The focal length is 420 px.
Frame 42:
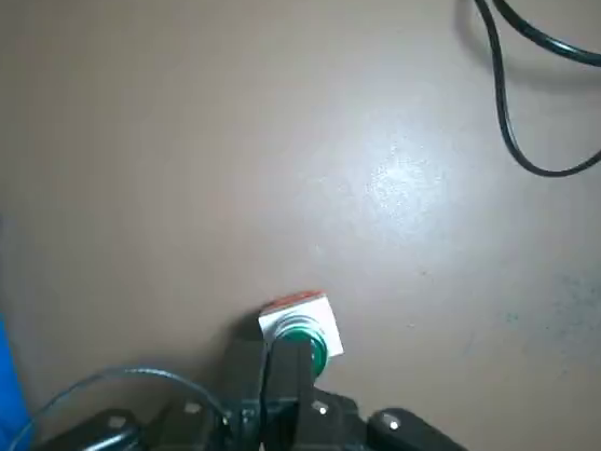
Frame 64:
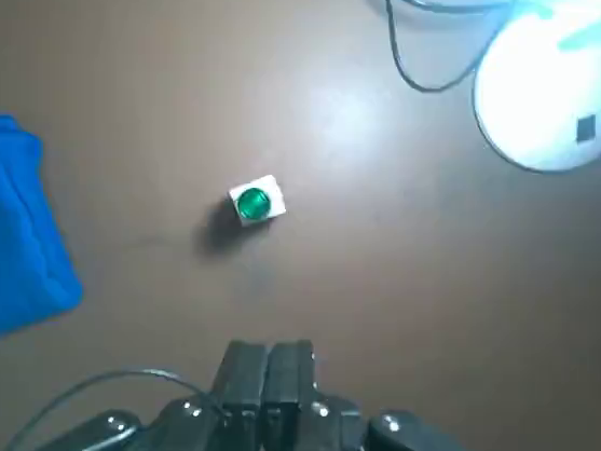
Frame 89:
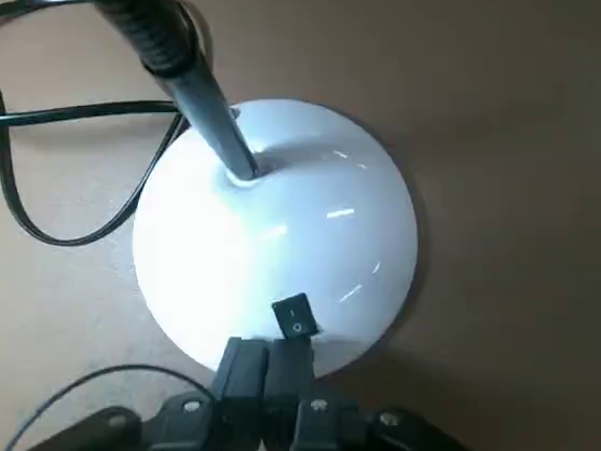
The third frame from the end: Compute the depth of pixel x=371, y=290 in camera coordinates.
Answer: 0.257 m.
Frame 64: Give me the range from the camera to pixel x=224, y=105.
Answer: 0.359 m.
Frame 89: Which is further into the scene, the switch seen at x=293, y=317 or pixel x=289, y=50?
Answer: Pixel x=289, y=50.
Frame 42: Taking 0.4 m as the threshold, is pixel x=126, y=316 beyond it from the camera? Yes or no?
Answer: No.
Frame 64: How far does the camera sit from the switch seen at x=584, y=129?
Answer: 0.350 m.
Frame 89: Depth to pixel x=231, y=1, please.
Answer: 0.220 m.
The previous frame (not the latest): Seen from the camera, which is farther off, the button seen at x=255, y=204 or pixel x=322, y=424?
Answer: The button seen at x=255, y=204.
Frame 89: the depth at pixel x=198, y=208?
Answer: 0.196 m.
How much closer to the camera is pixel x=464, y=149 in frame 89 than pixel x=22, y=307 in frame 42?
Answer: 0.047 m.
